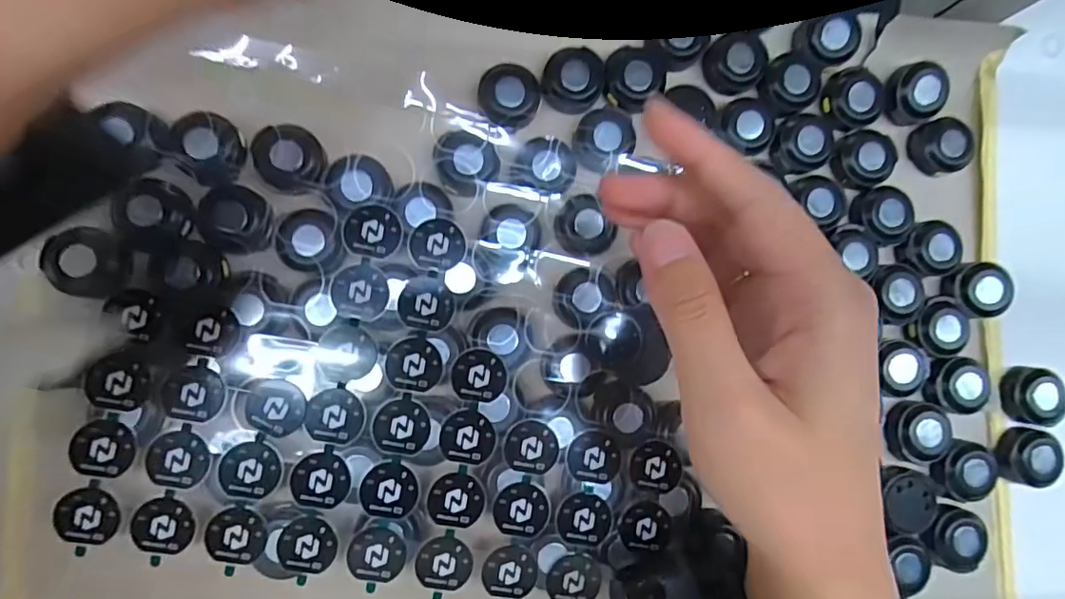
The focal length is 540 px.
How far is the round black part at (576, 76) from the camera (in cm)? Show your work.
Opposite edges: (572, 47), (572, 113)
Real span ~ 3.3 cm
Span in pixels = 113 - 47 = 66 px
Depth = focal length * real span / span in pixels = 540 * 3.3 / 66 = 27.0 cm
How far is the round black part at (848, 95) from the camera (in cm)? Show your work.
Opposite edges: (820, 99), (884, 99)
Real span ~ 3.2 cm
Span in pixels = 884 - 820 = 64 px
Depth = focal length * real span / span in pixels = 540 * 3.2 / 64 = 27.0 cm
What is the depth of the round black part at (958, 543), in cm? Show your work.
Opposite edges: (931, 525), (984, 557)
Real span ~ 3.1 cm
Span in pixels = sqrt((984 - 931)**2 + (557 - 525)**2) = 62 px
Depth = focal length * real span / span in pixels = 540 * 3.1 / 62 = 27.0 cm
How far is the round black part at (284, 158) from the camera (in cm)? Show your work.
Opposite edges: (252, 158), (327, 158)
Real span ~ 3.3 cm
Span in pixels = 327 - 252 = 75 px
Depth = focal length * real span / span in pixels = 540 * 3.3 / 75 = 23.8 cm
